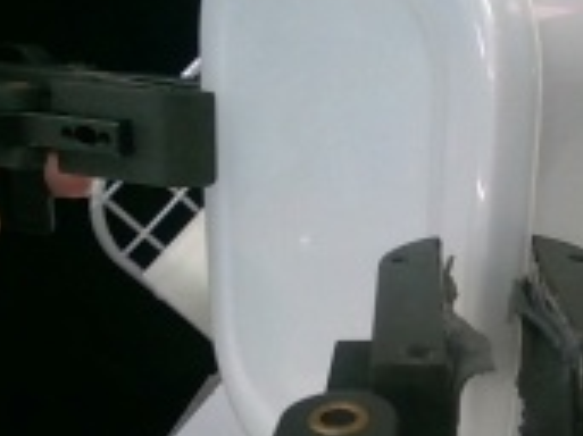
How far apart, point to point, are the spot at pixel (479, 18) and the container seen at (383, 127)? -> 1.6 inches.
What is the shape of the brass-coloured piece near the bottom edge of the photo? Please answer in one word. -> Ring
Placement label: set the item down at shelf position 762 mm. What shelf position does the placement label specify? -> The placement label specifies a shelf position of 762 mm.
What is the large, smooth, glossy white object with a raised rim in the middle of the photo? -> A tray or shallow container
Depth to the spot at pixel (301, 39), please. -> 6.5 inches.
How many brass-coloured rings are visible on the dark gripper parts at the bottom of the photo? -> One
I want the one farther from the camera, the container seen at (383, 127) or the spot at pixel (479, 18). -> The container seen at (383, 127).
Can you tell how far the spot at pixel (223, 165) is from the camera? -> 7.9 inches.
